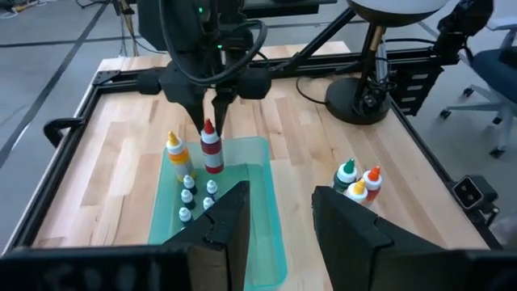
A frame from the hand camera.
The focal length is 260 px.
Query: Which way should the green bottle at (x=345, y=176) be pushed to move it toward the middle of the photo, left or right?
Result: left
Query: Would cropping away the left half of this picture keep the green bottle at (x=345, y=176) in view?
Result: yes
